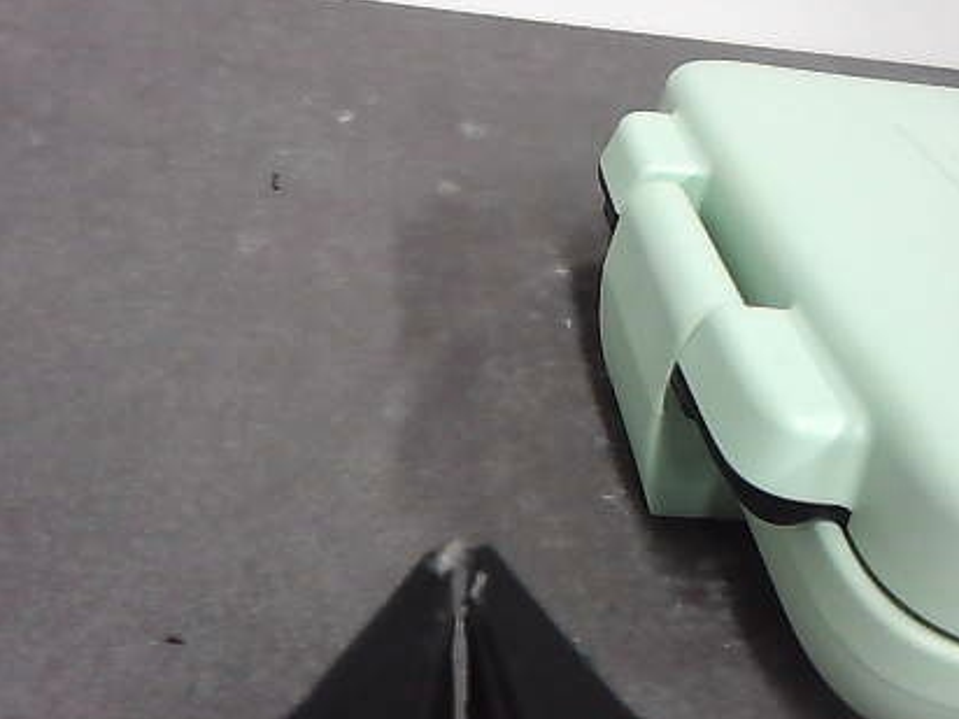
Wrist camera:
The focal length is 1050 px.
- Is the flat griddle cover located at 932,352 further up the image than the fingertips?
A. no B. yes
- B
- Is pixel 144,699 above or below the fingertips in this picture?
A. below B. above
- A
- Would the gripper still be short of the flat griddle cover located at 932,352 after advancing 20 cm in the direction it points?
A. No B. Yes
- A
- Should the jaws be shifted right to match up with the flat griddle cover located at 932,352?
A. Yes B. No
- A
